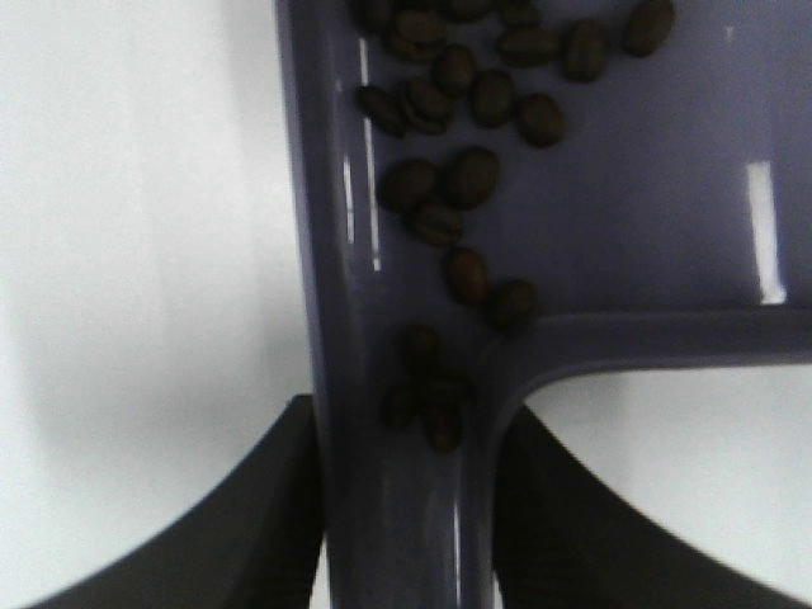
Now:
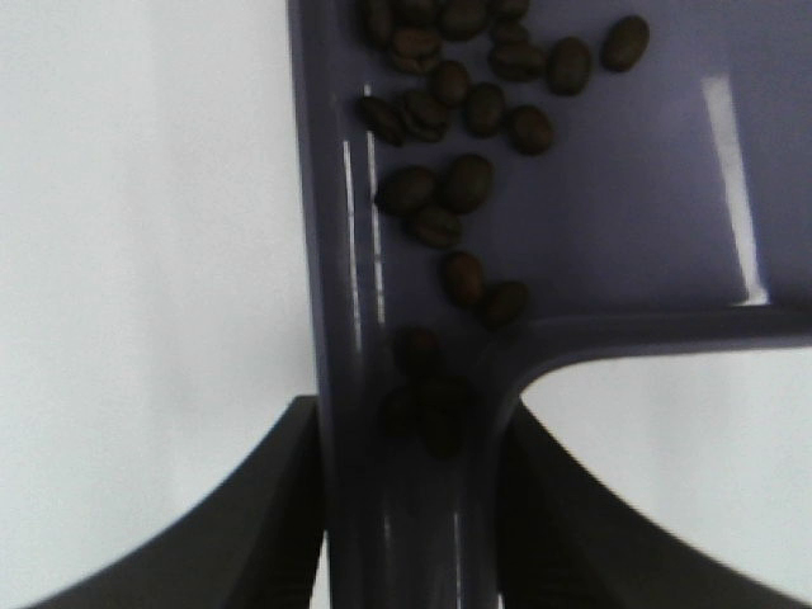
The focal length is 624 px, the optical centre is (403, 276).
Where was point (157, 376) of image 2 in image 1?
[74, 364]
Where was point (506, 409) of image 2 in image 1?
on the gripper
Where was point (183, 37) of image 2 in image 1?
out of view
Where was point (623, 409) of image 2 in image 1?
[781, 416]
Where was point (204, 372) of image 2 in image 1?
[144, 359]
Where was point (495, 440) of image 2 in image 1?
on the gripper
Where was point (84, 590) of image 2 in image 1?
on the gripper
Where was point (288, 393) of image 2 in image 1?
[271, 390]
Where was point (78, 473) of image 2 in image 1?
out of view
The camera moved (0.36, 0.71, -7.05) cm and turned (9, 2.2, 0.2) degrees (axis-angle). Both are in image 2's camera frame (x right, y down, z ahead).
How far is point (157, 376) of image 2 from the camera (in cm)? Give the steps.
In image 1: (74, 364)
Lens distortion: small
Corrected for the turn = (74, 364) rotated by (-9, -2.2, -0.2) degrees = (30, 472)
Shift in x = 30 − 157 = -127 px
Pixels from centre = 30 − 403 = -373 px
Depth = (focal length × move right − pixels from centre × move ahead) ÷ shift = (624 × 0.36 − (-373) × (-7.05)) ÷ (-127) = (224.64 − 2629.65) ÷ (-127) = -2405.01 ÷ (-127) = 18.9 cm
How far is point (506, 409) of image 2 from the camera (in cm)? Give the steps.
In image 1: it moves with the camera, so can't triangulate
Estimated depth ≈ 10.9 cm
